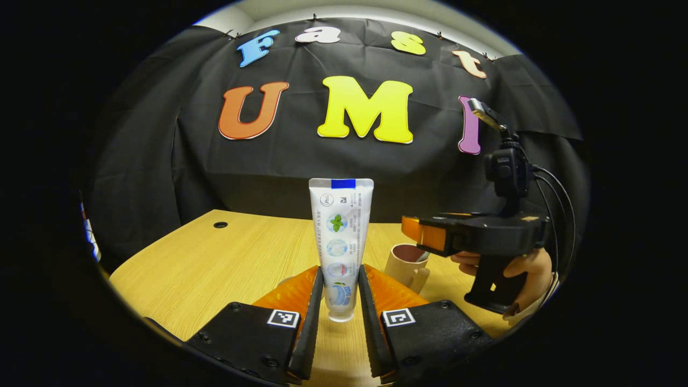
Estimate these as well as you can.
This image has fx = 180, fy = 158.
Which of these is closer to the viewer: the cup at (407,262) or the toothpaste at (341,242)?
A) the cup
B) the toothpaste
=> B)
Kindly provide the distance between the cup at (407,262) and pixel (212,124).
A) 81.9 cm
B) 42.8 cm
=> A)
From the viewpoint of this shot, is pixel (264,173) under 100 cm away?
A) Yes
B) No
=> A)
